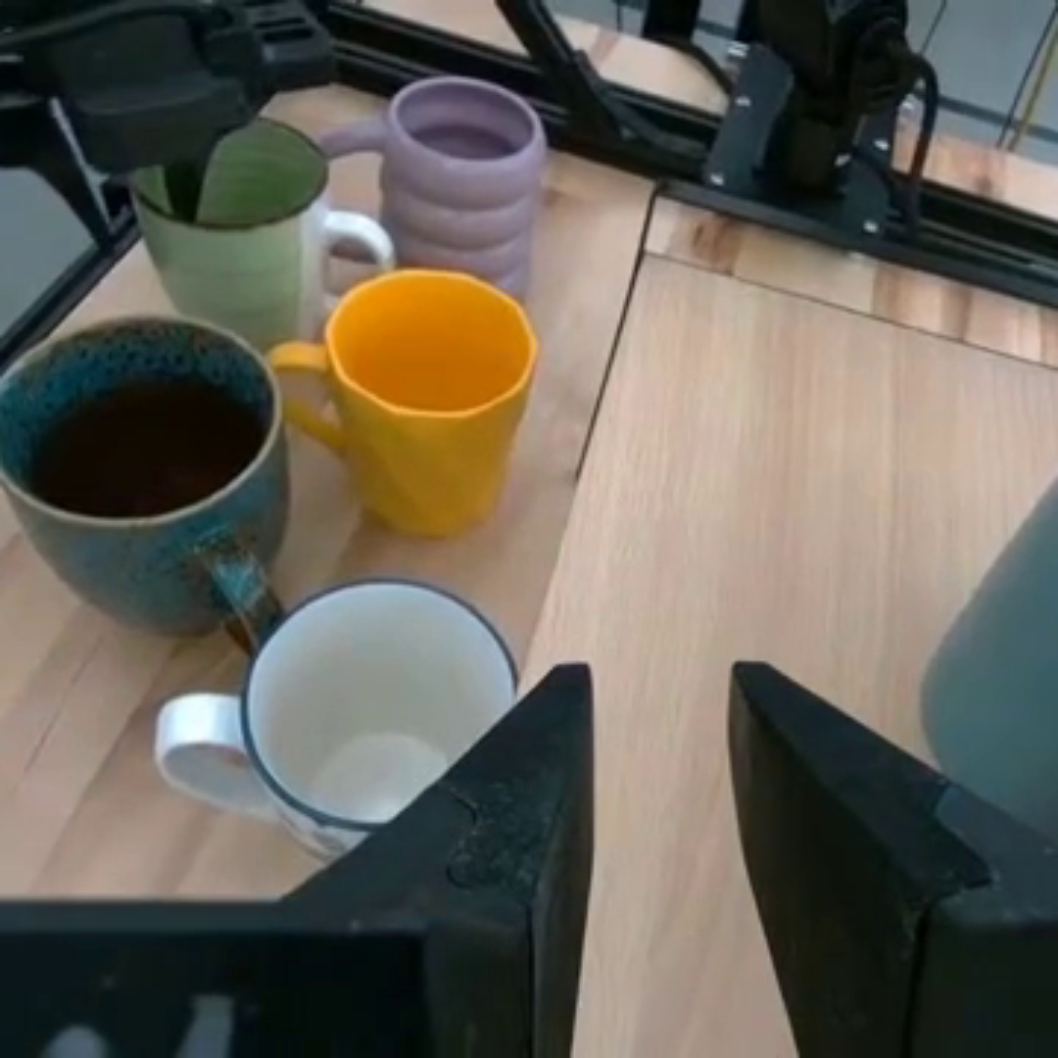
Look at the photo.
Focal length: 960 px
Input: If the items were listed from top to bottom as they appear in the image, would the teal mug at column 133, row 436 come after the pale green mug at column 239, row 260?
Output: yes
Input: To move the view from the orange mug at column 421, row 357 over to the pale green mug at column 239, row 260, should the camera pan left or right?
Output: left
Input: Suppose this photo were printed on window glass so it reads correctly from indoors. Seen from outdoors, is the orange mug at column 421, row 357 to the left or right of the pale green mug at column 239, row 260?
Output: left
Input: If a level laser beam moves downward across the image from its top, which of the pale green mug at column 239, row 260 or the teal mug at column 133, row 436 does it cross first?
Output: the pale green mug
